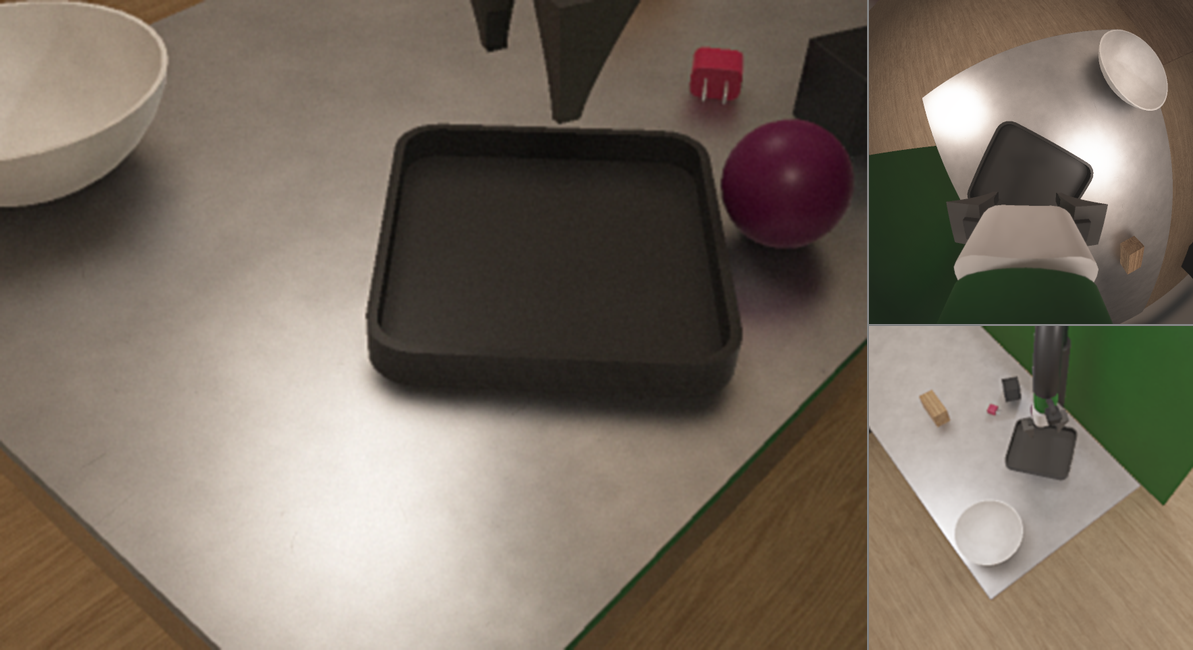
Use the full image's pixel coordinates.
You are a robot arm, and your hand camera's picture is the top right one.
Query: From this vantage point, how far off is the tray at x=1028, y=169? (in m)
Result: 0.272 metres
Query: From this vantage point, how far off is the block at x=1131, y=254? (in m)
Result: 0.256 metres
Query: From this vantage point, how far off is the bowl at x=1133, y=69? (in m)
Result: 0.237 metres
